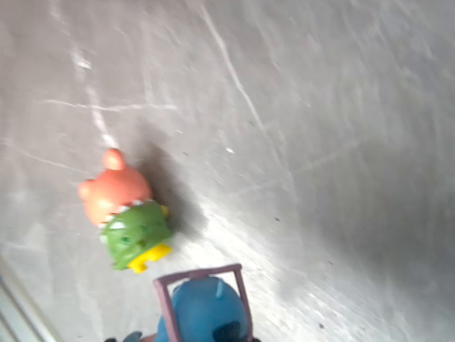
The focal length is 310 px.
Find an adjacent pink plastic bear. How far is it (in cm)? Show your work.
Location: (121, 187)
Edge pixels: (81, 198), (137, 170)
Span in pixels = √((137 − 81)² + (198 − 170)²) = 63 px
Actual span ≈ 3.9 cm
Distance from the camera = focal length × actual span / span in pixels = 310 × 3.9 / 63 = 19.2 cm
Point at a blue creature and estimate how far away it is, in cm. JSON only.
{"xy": [209, 308], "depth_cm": 8.0}
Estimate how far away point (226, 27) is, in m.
0.177
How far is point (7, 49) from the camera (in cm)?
29.0
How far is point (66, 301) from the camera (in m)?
0.257
